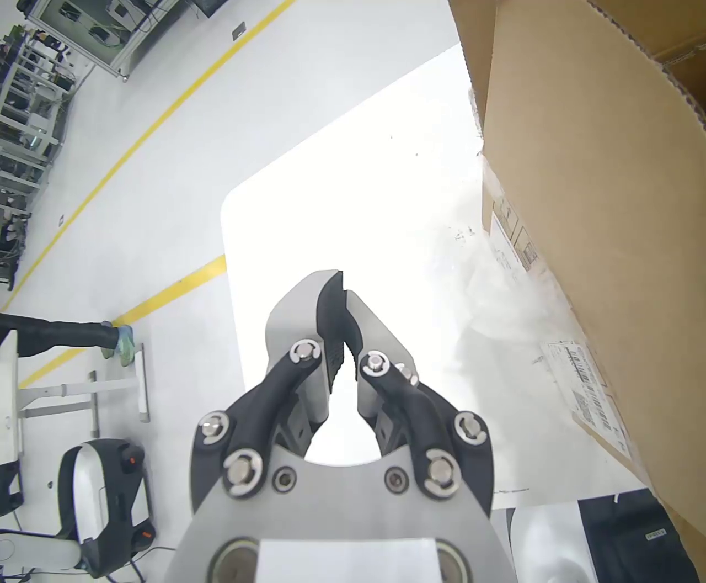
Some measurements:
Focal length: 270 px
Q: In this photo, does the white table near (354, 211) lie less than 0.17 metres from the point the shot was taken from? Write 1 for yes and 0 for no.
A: 0
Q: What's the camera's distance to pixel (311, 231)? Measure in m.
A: It's about 0.435 metres away.
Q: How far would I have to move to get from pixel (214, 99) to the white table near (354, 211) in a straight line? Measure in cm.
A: Around 198.4 centimetres, point to point.
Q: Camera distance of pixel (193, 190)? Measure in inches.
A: About 64.8 inches from the camera.
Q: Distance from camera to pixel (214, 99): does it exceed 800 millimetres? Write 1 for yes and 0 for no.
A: 1
